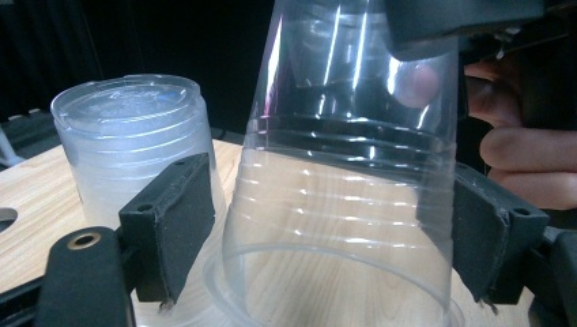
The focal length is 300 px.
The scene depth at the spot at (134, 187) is 9.9 centimetres.
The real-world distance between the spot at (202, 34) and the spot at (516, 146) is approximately 139.6 centimetres.
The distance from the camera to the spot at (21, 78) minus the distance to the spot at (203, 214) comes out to 165.9 centimetres.
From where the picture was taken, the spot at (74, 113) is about 9.4 centimetres away.
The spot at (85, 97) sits 10.3 centimetres from the camera.
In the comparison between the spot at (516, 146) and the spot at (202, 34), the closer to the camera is the spot at (516, 146).
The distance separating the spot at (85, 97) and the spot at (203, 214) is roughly 6.0 centimetres.
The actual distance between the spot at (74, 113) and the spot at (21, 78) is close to 231.0 centimetres.
